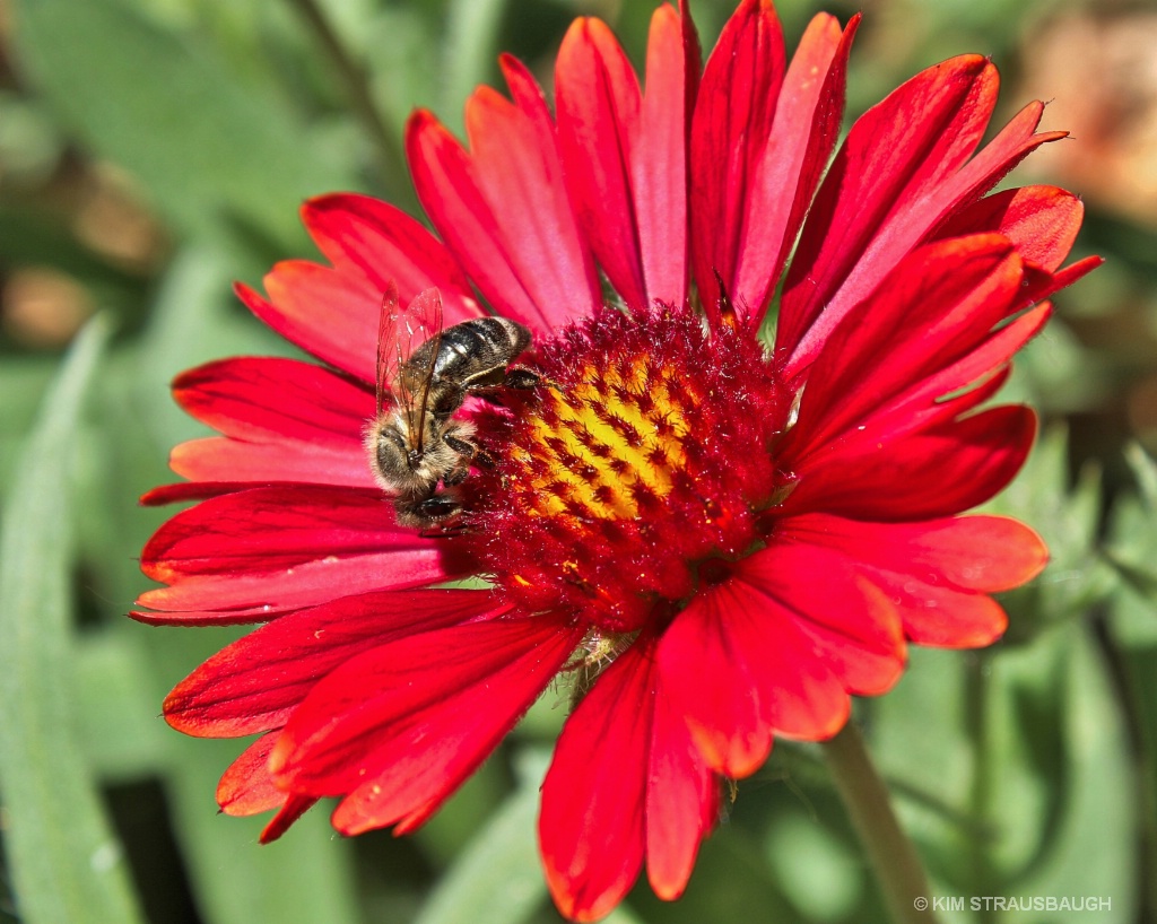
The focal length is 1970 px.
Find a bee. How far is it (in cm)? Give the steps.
Position in the image: (435, 399)
Edges: (405, 524), (440, 295)
Size in pixels = sqrt((440 - 405)^2 + (524 - 295)^2) = 232 px
Physical size: about 1.4 cm
Depth = focal length * physical size / size in pixels = 1970 * 1.4 / 232 = 11.9 cm
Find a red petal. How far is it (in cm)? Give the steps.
Position in the image: (305, 657)
Edges: (166, 717), (486, 592)
Size in pixels = sqrt((486 - 166)^2 + (717 - 592)^2) = 344 px
Physical size: about 1.8 cm
Depth = focal length * physical size / size in pixels = 1970 * 1.8 / 344 = 10.3 cm
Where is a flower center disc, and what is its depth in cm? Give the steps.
Position in the image: (627, 467)
Edges: (510, 595), (750, 334)
Size in pixels = sqrt((750 - 510)^2 + (595 - 334)^2) = 355 px
Physical size: about 2.1 cm
Depth = focal length * physical size / size in pixels = 1970 * 2.1 / 355 = 11.7 cm
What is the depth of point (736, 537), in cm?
10.7
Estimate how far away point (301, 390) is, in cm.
11.8
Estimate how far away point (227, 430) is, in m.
0.115
